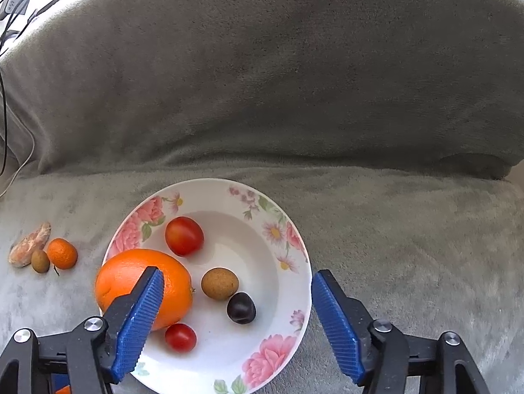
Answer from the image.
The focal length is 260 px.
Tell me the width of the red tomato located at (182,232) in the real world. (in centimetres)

3.1 cm.

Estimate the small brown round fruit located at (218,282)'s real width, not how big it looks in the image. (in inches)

1.0 in.

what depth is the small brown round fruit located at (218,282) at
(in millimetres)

189 mm.

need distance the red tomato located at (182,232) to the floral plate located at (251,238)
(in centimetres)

5.5 cm.

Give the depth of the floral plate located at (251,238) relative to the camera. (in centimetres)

20.6 cm.

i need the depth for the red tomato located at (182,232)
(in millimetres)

207 mm.

